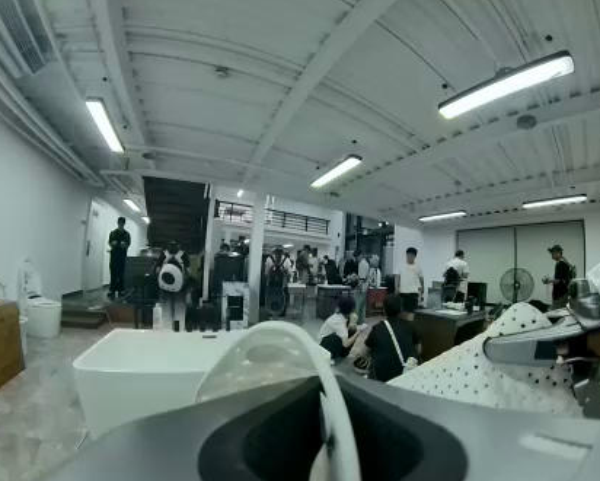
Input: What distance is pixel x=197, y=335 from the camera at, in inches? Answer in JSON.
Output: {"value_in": 58.8}
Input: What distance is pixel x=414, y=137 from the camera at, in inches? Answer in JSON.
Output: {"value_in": 98.0}
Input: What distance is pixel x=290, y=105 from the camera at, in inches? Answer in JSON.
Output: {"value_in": 83.3}
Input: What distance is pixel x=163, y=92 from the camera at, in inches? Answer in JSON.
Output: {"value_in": 79.4}
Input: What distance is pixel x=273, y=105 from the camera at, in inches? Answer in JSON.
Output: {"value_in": 90.8}
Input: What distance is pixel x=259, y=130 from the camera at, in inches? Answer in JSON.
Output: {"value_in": 110.3}
